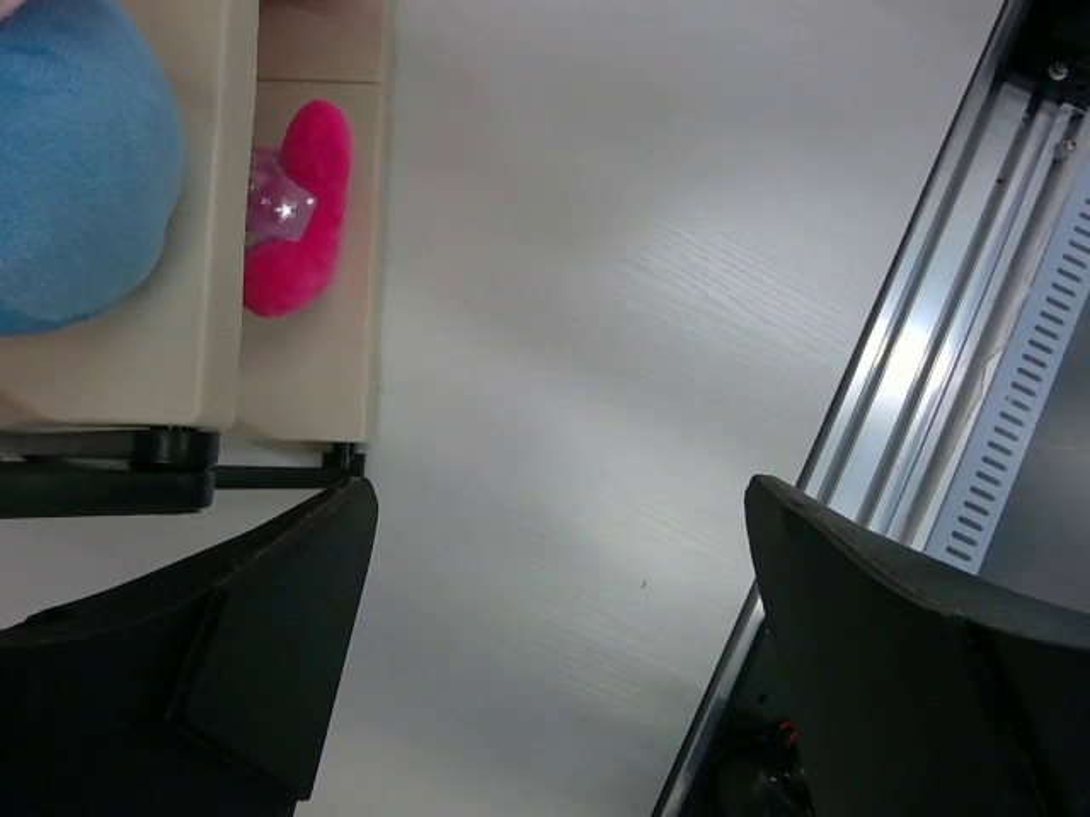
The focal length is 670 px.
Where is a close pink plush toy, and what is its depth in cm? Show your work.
Pixel: (285, 273)
Opposite edges: (273, 316), (338, 110)
Apparent size = √((338 − 273)² + (316 − 110)²) = 216 px
Real size ≈ 11.6 cm
Distance = focal length × real size / apparent size = 670 × 11.6 / 216 = 36.0 cm
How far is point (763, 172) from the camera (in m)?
0.453
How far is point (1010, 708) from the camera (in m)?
0.061
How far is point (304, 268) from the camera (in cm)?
34.8
